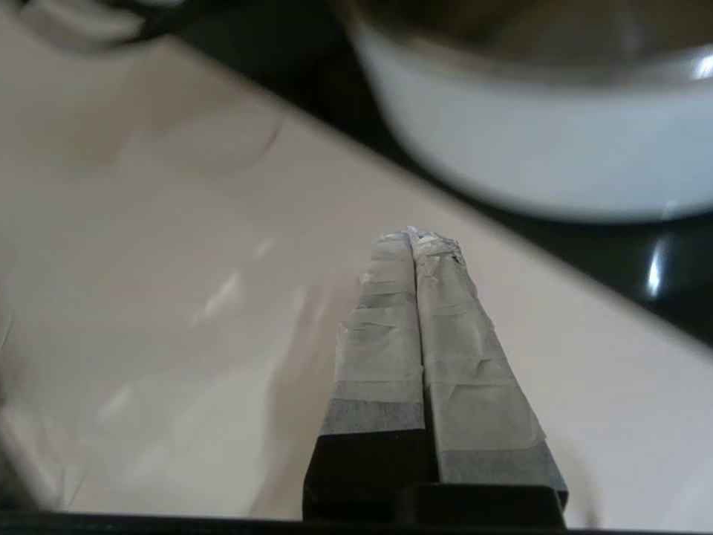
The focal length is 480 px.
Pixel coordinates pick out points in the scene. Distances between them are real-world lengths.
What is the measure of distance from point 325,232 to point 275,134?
106 millimetres

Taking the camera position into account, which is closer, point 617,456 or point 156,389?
point 617,456

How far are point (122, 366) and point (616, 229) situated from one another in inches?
13.14

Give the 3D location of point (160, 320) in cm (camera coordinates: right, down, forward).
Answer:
(-13.9, 3.8, 33.9)

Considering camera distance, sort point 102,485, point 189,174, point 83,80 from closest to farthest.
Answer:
point 102,485 < point 189,174 < point 83,80

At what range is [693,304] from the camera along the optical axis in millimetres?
234

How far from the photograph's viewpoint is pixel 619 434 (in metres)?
0.224

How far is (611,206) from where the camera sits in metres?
0.239

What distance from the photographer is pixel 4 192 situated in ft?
1.589

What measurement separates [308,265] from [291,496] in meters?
0.140

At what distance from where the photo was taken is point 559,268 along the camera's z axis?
0.267m

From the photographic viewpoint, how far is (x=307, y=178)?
0.346 m

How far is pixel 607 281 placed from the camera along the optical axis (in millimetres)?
254

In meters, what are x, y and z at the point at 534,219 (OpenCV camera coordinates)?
(0.109, -0.029, 0.284)

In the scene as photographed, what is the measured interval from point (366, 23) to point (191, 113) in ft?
0.820

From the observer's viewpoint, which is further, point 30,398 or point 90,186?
point 90,186

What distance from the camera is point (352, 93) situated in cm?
36.9

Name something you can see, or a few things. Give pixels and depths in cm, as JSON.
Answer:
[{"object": "pot", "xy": [601, 149], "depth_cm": 19.9}]
